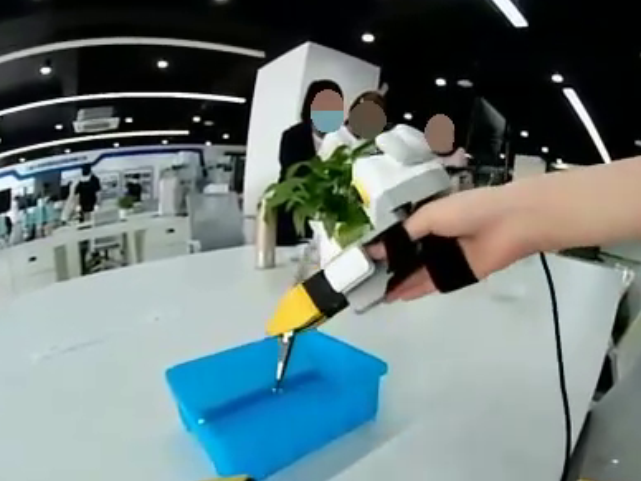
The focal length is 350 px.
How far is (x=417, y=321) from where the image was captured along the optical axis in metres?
0.528

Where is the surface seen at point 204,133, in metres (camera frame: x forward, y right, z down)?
(5.210, -1.923, -1.750)

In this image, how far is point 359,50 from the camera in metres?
3.176

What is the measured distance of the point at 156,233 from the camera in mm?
2712

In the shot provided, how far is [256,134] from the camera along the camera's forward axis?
3.574 metres

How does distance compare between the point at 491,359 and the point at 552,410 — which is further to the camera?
the point at 491,359

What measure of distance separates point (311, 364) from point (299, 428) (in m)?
0.136

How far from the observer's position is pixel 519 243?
8.27 inches

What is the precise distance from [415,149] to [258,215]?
68.3 cm

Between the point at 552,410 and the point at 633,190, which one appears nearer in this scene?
the point at 633,190

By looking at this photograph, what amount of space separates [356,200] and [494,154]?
147.2 cm

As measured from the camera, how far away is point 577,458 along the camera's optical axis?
191mm

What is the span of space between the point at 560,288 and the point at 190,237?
8.189 ft

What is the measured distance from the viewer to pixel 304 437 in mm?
232

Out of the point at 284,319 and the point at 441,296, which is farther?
the point at 441,296

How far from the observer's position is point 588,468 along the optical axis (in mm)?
174

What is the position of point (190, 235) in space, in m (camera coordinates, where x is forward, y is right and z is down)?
(2.619, -1.026, -0.079)
